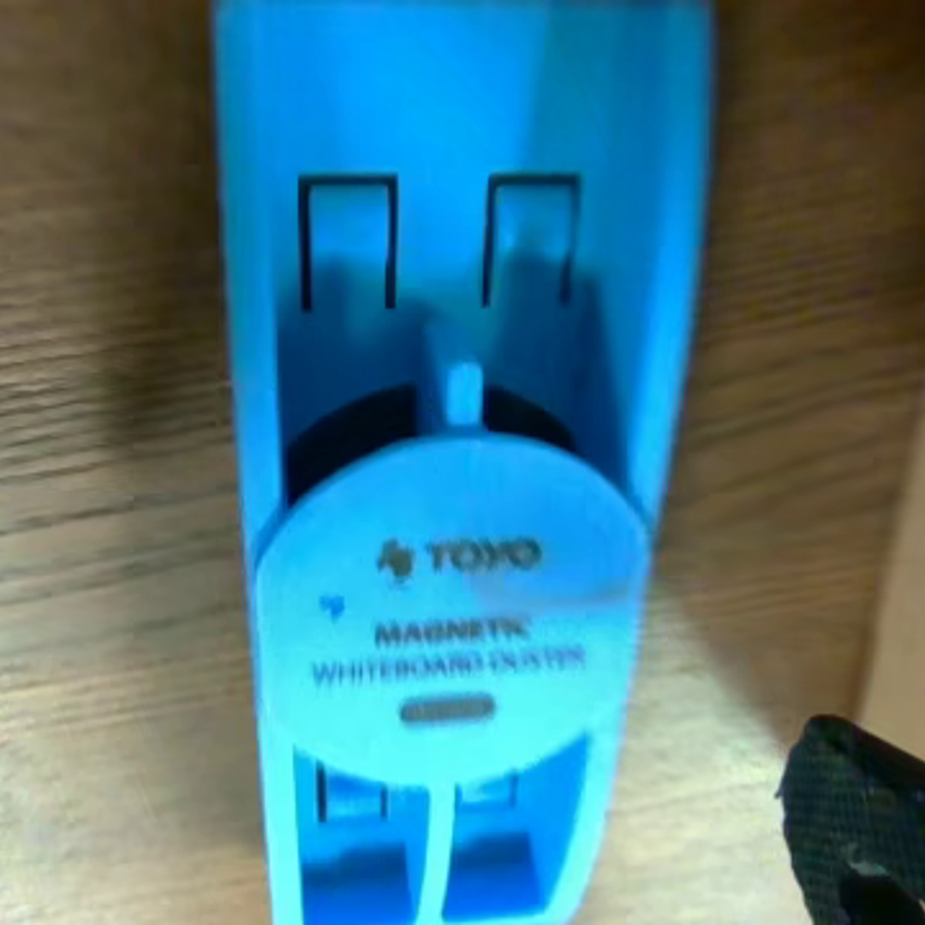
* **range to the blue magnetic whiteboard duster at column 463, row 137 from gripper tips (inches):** 2.9
